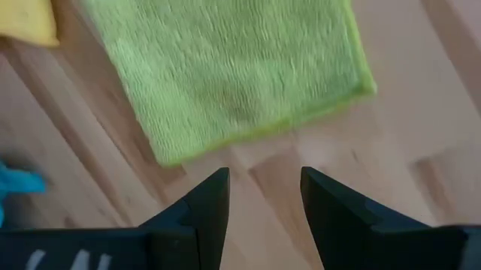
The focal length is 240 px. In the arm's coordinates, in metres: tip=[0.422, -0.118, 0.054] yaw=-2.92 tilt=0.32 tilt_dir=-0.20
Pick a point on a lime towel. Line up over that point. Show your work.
Lime towel: at (237, 67)
Going straight down, the gripper lands at: (284, 144)
Error right in the picture ~ -0.032 m
Error up in the picture ~ 0.050 m
Picture right, in the arm's axes = (cos(yaw), sin(yaw)) = (cos(-2.92), sin(-2.92)) = (-0.976, -0.220)
Picture up, in the arm's axes = (-sin(yaw), cos(yaw)) = (0.220, -0.976)
Move = error right * picture right + error up * picture up = -0.032 * (-0.976, -0.220) + 0.050 * (0.220, -0.976) = (0.042, -0.042) m
Goal = tip + move = (0.422, -0.118) + (0.042, -0.042) = (0.464, -0.160) m
Distance to move = sqrt(0.042**2 + (-0.042)**2) = 0.059 m
Lined up to begin with (within 0.02 m)? 0.059 >= 0.02, so no
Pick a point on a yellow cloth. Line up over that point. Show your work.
Yellow cloth: at (27, 21)
Going straight down, the gripper lands at: (284, 144)
Error right in the picture ~ -0.183 m
Error up in the picture ~ 0.083 m
Picture right, in the arm's axes = (cos(yaw), sin(yaw)) = (cos(-2.92), sin(-2.92)) = (-0.976, -0.220)
Picture up, in the arm's axes = (-sin(yaw), cos(yaw)) = (0.220, -0.976)
Move = error right * picture right + error up * picture up = -0.183 * (-0.976, -0.220) + 0.083 * (0.220, -0.976) = (0.197, -0.041) m
Goal = tip + move = (0.422, -0.118) + (0.197, -0.041) = (0.619, -0.159) m
Distance to move = sqrt(0.197**2 + (-0.041)**2) = 0.201 m
Lined up to begin with (within 0.02 m)? 0.201 >= 0.02, so no
